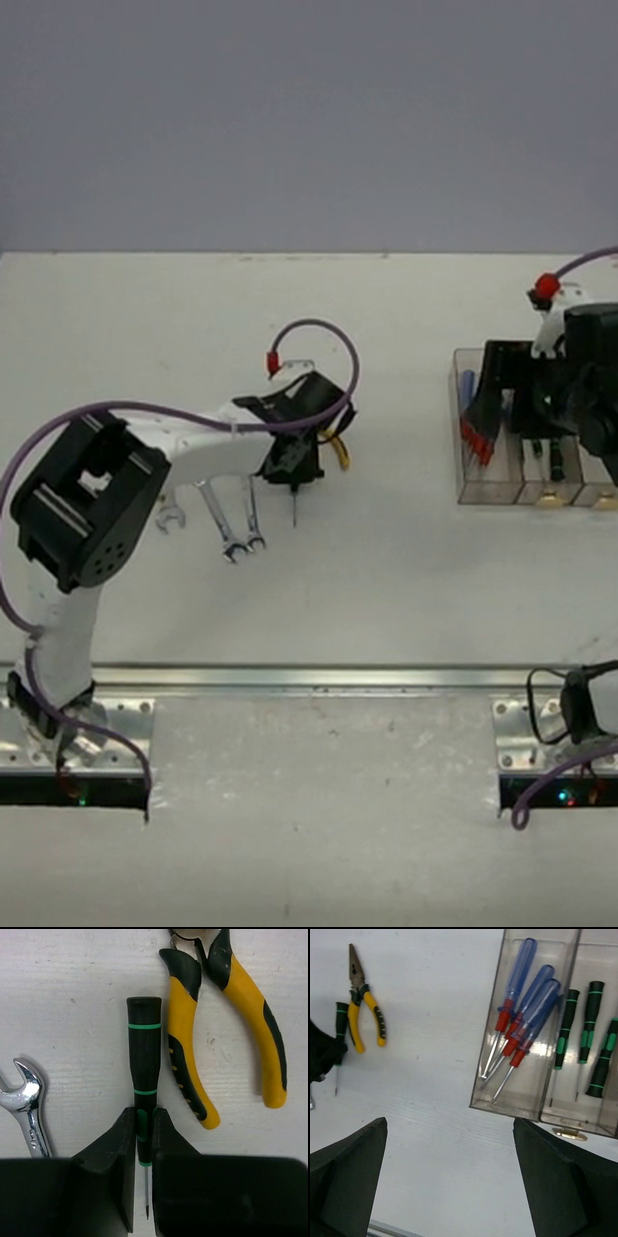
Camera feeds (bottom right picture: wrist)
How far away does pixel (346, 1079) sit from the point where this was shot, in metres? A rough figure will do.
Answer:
0.39 m.
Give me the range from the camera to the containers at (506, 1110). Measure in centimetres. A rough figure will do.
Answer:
35 cm.
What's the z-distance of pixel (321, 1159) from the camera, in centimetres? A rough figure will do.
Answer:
8 cm.
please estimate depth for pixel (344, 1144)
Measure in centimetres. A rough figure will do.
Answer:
10 cm.
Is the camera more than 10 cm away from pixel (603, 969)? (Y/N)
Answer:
Y.
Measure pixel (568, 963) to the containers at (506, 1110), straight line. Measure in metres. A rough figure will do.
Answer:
0.20 m.
